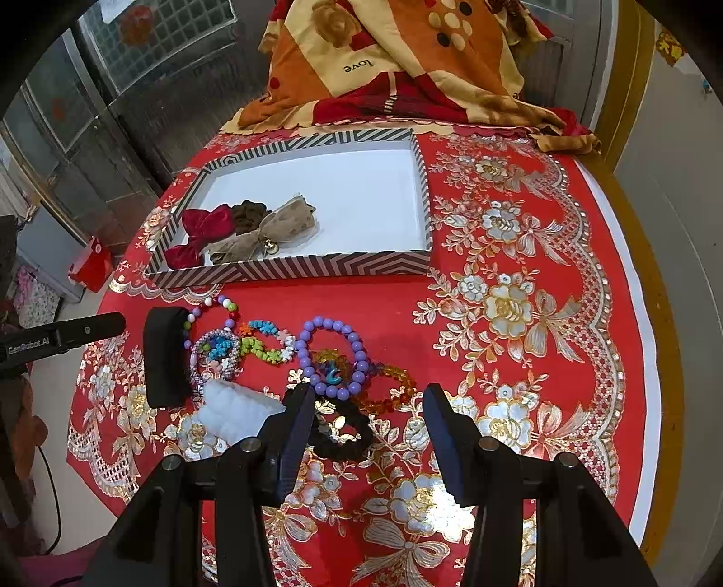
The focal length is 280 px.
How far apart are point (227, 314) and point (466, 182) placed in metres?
0.317

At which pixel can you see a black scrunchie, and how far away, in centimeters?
(344, 436), 20.0 centimeters

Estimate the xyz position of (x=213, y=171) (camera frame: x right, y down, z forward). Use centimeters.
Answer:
(-25.0, -24.7, 36.5)

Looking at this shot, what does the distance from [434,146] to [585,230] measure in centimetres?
24.2

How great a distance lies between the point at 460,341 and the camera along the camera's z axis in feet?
0.723

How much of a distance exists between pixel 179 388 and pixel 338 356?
160 millimetres

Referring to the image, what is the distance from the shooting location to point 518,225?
26.4cm

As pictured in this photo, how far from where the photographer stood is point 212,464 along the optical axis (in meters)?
0.063

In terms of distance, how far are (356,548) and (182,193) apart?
56.5 cm

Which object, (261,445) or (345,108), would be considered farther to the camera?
(345,108)

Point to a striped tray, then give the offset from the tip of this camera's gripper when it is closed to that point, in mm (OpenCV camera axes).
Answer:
(289, 270), offset (-70, -83, 120)

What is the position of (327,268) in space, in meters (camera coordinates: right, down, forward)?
(-0.033, -0.046, 0.245)

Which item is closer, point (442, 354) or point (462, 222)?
point (442, 354)

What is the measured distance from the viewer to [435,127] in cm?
36.7

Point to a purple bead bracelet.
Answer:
(330,357)

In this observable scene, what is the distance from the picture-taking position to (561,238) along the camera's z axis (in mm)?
250

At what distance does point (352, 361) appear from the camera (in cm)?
22.4

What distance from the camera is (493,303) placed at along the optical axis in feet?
0.756

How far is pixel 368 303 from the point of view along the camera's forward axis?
24.6 centimetres

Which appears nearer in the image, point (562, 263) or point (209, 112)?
point (562, 263)
